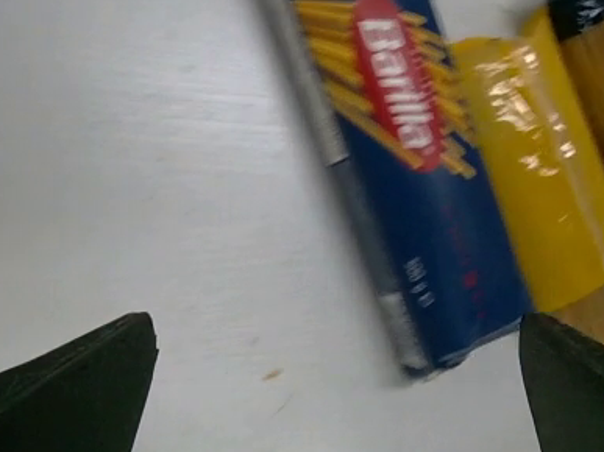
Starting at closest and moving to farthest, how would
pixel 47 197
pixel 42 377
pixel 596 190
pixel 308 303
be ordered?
1. pixel 42 377
2. pixel 47 197
3. pixel 308 303
4. pixel 596 190

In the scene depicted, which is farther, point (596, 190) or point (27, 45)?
point (596, 190)

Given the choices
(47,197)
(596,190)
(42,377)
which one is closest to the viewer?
(42,377)

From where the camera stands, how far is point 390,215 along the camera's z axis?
10.89 inches

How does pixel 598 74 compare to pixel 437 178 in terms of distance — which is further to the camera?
pixel 598 74

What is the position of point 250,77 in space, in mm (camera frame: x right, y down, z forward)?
(-24, -70, 297)

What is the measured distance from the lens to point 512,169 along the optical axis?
31.0cm

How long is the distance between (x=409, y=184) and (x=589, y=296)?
0.417 ft

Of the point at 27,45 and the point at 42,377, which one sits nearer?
the point at 42,377

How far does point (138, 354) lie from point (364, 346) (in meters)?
0.182

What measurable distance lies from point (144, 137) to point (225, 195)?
44mm

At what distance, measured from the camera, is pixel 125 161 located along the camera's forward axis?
0.279m

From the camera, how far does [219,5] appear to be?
294mm

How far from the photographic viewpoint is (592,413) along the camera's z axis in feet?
0.324

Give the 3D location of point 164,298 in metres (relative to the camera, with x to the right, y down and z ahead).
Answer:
(-0.061, 0.033, 0.281)

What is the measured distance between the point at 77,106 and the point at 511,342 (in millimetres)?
252

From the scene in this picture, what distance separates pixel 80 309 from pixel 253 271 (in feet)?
0.254

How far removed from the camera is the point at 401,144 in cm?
27.1

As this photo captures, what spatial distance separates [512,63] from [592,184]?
7.9 cm

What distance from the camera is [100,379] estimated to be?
123 millimetres

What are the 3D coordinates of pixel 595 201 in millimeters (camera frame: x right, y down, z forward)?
(160, -13, 320)

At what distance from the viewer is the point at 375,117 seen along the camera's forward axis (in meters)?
0.270

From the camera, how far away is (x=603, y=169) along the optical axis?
331 mm
